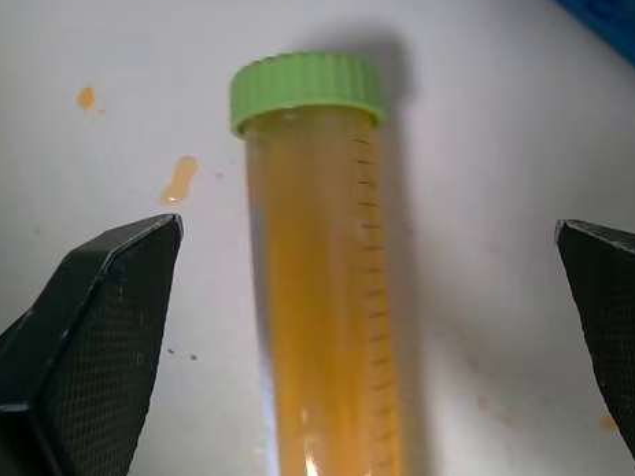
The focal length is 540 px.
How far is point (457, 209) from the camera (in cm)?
13.7
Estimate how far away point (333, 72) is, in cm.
11.7
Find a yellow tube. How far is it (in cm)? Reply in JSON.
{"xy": [320, 294], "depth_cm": 11.4}
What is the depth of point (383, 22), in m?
0.148
